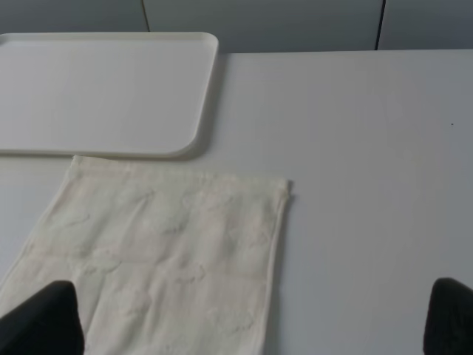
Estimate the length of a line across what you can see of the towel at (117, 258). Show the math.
Physical size: about 23.9 cm
Opposite edges: (23, 247), (272, 277)
Apparent size = sqrt((272 - 23)^2 + (277 - 247)^2) = 251 px
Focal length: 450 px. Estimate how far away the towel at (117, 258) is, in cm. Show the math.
Distance = focal length * physical size / apparent size = 450 * 23.9 / 251 = 42.8 cm
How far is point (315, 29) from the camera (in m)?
0.673
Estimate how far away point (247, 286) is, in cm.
39.6
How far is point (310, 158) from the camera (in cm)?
49.2
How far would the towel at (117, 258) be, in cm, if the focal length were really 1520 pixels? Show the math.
Distance = focal length * physical size / apparent size = 1520 * 23.9 / 251 = 144.7 cm
